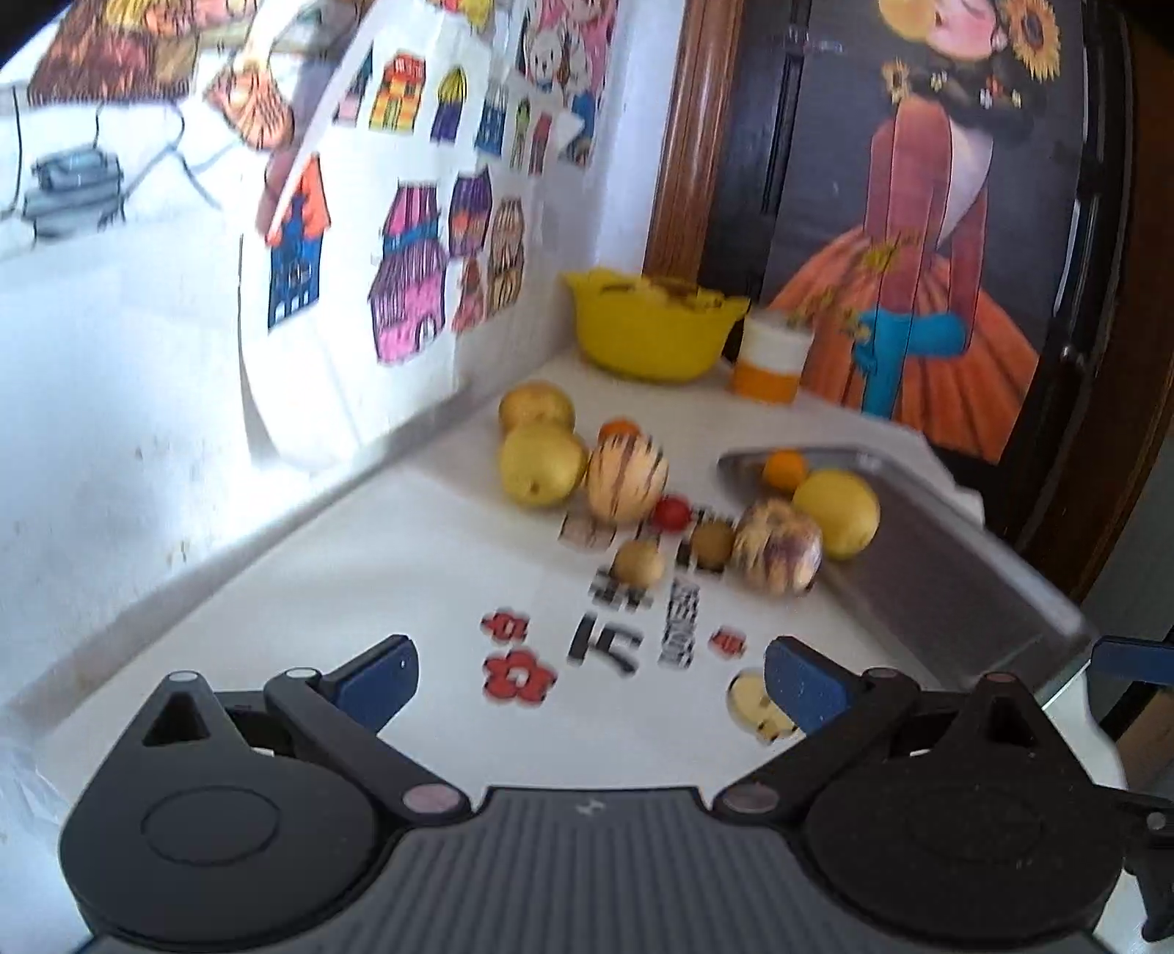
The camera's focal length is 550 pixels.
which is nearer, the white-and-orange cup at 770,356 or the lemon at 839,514 lemon
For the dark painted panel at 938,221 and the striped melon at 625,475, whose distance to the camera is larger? dark painted panel
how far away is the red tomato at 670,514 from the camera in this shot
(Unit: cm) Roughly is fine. 33
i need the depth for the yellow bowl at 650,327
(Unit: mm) 532
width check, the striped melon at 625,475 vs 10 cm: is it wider no
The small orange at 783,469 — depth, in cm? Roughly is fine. 40
